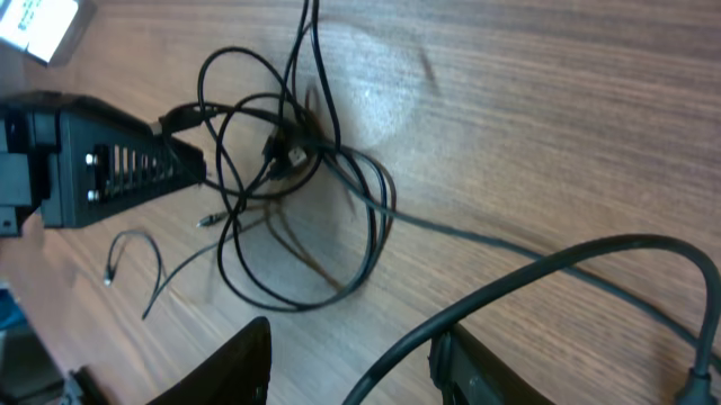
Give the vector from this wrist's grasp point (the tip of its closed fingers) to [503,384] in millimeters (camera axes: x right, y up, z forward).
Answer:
(25, 4, -33)

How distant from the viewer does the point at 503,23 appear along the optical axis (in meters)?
0.195

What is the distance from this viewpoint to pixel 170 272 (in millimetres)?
377

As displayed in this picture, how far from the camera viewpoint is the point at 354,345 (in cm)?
25.3

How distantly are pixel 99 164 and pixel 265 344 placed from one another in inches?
6.70

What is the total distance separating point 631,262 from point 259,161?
0.253 metres

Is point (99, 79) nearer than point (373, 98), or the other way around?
point (373, 98)

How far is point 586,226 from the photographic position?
177 millimetres

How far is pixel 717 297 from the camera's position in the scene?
152 millimetres

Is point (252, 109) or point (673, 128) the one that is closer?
point (673, 128)

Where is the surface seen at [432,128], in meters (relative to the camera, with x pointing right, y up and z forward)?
(0.045, 0.044, 0.218)

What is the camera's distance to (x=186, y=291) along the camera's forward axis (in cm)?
36.2

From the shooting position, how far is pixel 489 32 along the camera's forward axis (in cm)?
19.9

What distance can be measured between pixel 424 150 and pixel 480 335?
0.369 ft

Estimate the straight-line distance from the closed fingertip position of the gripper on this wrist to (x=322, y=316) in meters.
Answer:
0.182

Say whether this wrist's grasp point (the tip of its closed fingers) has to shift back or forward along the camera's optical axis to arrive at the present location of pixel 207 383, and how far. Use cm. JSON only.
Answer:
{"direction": "back", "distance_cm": 3.5}

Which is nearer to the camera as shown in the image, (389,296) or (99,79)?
(389,296)

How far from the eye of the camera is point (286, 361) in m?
0.289

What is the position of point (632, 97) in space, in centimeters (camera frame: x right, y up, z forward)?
(12.6, 4.8, 16.5)

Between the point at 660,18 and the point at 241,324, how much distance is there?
34.0cm

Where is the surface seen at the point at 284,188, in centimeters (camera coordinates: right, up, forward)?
(-5.6, 1.0, 28.5)

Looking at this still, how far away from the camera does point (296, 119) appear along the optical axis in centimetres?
27.4

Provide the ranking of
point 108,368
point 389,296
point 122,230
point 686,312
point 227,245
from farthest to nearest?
point 108,368
point 122,230
point 227,245
point 389,296
point 686,312

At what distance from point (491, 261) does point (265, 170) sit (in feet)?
0.589

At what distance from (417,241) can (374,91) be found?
0.101 meters

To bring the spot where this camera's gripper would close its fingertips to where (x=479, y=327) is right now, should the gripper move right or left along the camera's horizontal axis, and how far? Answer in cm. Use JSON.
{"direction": "right", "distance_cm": 7.0}

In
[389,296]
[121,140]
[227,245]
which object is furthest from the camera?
[227,245]
